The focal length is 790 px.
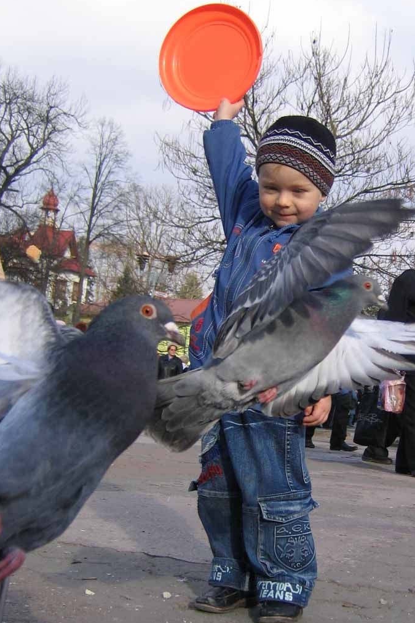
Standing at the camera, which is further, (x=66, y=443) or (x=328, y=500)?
(x=328, y=500)

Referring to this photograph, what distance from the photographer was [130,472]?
23.5 feet

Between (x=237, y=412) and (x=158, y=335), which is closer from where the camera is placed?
(x=158, y=335)

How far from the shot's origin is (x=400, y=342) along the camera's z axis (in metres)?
3.38

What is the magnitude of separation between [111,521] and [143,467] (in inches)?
109

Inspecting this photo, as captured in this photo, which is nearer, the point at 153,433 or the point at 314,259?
the point at 314,259

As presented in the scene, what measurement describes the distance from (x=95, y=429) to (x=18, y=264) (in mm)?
33394

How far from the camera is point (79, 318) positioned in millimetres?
40645

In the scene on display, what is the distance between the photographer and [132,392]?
2.14 meters

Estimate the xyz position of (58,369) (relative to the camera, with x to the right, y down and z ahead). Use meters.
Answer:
(-0.42, 0.16, 2.23)

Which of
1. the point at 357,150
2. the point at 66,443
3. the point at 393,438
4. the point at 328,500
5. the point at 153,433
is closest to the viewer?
the point at 66,443

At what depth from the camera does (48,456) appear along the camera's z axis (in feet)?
6.88

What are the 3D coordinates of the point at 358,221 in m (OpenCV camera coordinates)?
(0.45, -0.27, 2.36)

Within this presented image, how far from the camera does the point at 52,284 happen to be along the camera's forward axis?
1493 inches

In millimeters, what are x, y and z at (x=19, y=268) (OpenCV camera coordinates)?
(-8145, -1863, 34023)

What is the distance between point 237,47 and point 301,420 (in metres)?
1.83

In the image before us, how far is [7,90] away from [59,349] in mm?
36163

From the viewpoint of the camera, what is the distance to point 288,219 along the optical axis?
332cm

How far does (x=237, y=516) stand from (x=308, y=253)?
144 cm

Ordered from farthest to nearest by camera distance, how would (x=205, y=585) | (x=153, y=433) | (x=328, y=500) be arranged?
(x=328, y=500) > (x=205, y=585) > (x=153, y=433)

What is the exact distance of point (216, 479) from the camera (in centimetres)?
340

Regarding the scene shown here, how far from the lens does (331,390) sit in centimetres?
322

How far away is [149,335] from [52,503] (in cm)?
53
